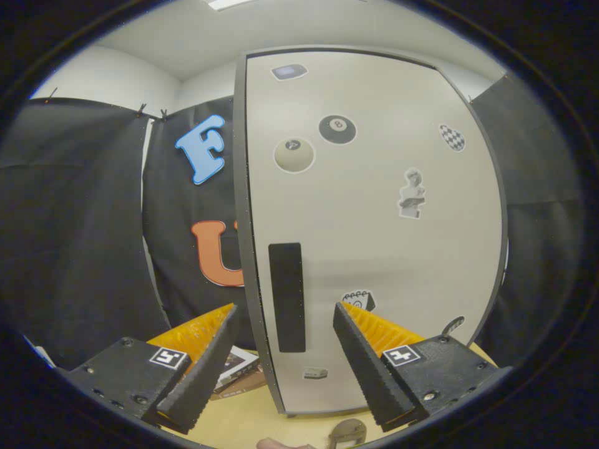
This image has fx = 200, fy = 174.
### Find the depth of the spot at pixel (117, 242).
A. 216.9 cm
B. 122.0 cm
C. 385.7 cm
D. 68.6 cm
D.

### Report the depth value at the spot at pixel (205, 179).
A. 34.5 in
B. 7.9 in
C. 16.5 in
A.

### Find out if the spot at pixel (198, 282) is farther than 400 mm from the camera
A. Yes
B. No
A.

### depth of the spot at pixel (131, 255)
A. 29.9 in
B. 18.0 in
A.

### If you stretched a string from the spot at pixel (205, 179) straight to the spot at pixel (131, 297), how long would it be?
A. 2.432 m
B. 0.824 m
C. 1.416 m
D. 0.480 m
B.

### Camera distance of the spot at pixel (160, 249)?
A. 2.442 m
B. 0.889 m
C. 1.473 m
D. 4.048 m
B.

